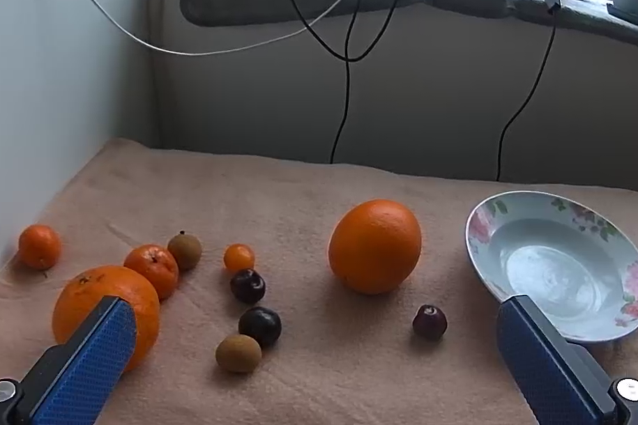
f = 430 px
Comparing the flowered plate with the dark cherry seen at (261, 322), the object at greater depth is the flowered plate.
